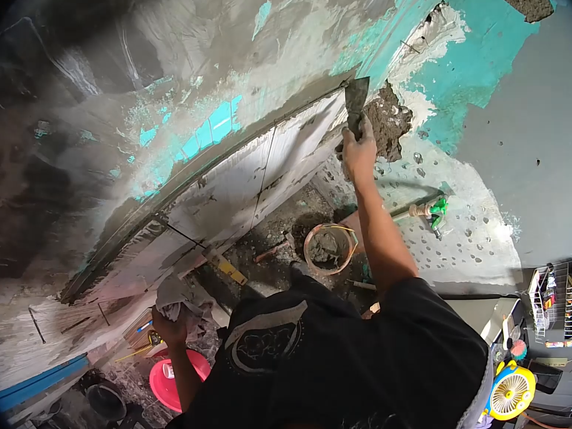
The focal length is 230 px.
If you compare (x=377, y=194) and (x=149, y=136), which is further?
(x=377, y=194)

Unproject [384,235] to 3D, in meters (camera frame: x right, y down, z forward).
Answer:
(0.174, 0.038, 0.379)

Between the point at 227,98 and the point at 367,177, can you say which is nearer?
the point at 227,98

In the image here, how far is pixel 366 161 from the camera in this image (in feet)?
1.24

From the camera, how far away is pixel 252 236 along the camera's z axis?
55.02 inches

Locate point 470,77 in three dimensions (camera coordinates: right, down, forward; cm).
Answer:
(48.6, -36.8, 37.2)

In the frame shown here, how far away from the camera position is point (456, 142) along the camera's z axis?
1.820ft

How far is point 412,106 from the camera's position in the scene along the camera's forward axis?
60.2 cm

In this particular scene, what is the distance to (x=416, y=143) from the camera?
0.69 metres

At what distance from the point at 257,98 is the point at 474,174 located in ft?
2.36

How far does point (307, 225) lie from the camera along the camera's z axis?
1484 millimetres

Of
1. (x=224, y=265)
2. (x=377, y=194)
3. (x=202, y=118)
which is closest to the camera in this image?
(x=202, y=118)

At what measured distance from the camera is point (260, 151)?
0.44m

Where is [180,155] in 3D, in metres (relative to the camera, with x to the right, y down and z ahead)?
(-0.136, -0.076, 0.265)

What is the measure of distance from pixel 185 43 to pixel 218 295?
132.1 centimetres

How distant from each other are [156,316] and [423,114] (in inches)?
37.26

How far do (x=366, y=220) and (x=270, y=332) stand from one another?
0.25 metres

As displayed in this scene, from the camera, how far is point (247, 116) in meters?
0.31

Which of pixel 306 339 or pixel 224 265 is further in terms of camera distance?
pixel 224 265

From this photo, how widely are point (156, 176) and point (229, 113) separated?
124mm

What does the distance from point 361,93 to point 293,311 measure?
1.416ft

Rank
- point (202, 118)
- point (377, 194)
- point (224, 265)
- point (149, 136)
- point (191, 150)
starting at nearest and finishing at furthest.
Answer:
point (149, 136) → point (202, 118) → point (191, 150) → point (377, 194) → point (224, 265)

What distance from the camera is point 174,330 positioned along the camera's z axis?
0.43 metres
